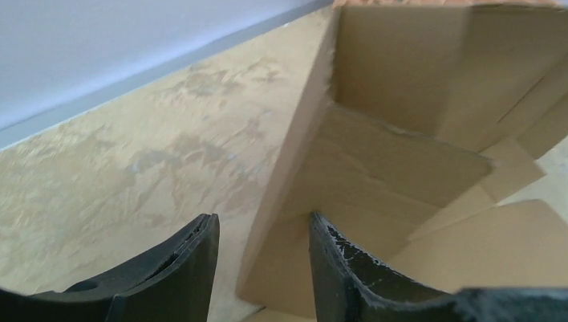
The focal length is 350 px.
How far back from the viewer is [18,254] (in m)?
0.222

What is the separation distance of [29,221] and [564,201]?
52.7 cm

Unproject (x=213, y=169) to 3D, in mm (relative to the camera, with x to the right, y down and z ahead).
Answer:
(-63, 7, 305)

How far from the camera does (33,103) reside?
0.306 m

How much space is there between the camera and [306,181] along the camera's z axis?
0.427 feet

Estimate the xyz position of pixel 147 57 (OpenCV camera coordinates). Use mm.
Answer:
(-154, -116, 384)

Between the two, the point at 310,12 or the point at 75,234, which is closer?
the point at 75,234

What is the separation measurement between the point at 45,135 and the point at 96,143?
4.1 centimetres

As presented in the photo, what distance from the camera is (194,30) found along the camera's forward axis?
1.379ft

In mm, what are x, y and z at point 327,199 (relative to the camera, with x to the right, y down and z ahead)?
(17, 15, 138)

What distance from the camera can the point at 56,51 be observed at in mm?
299

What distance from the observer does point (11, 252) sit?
221 mm

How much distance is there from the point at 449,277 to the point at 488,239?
0.072 metres

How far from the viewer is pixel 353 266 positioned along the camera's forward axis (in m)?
0.088

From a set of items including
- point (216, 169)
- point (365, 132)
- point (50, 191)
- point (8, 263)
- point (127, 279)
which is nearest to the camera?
point (127, 279)

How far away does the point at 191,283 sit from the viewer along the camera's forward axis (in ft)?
0.324

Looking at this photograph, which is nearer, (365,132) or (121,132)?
(365,132)

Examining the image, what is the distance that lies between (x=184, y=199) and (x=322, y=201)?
0.557ft

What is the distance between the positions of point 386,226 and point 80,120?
281mm

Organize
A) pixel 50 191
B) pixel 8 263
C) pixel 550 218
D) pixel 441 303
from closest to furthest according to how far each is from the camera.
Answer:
pixel 441 303, pixel 8 263, pixel 50 191, pixel 550 218

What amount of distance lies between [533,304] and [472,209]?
0.363 meters

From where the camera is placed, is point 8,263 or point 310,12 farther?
point 310,12

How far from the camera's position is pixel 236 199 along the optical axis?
29.0cm
